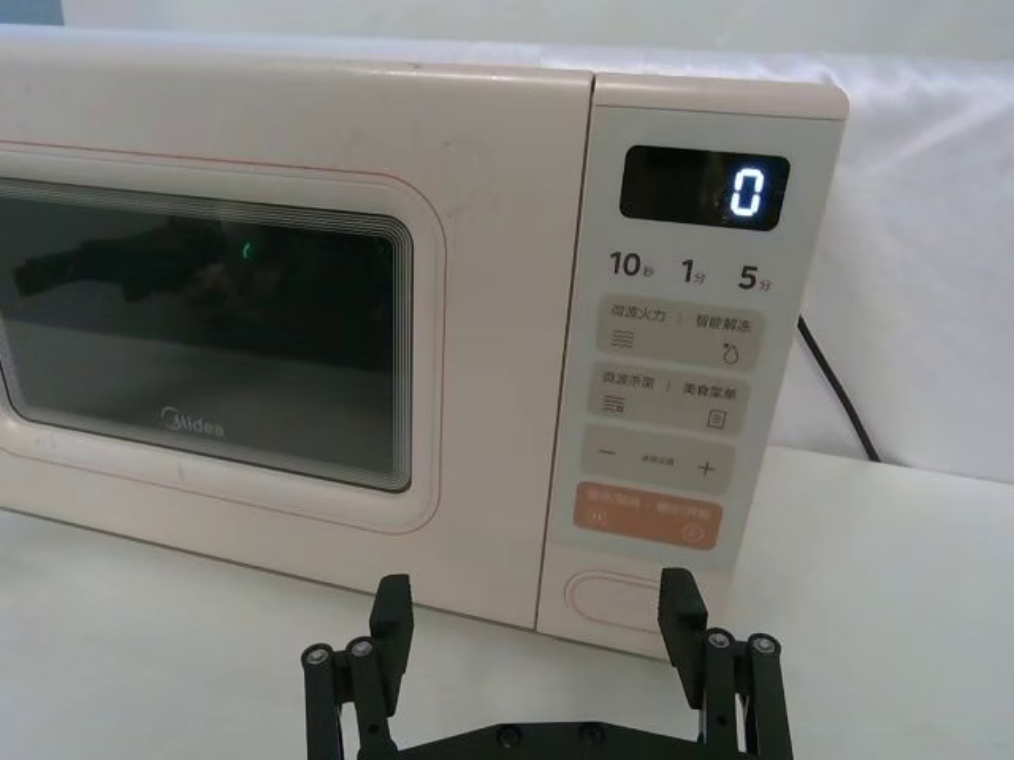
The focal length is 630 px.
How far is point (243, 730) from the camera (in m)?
0.250
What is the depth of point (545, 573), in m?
0.283
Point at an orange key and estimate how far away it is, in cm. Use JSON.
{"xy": [647, 518], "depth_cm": 26.2}
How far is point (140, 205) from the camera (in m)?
0.263
